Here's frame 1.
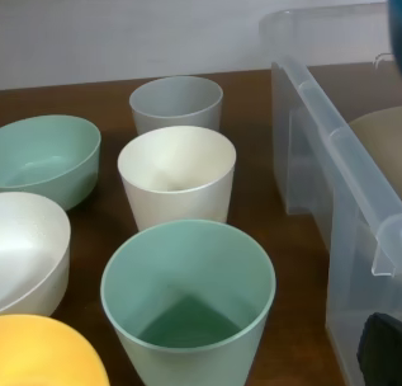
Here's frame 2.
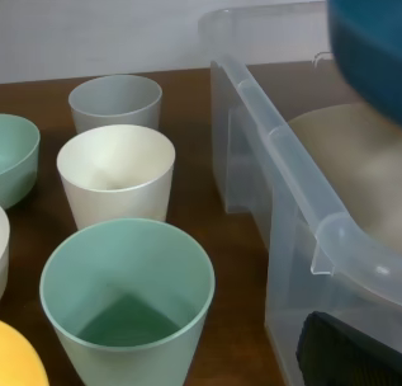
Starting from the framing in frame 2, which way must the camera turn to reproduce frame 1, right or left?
left

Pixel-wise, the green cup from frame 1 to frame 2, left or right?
left

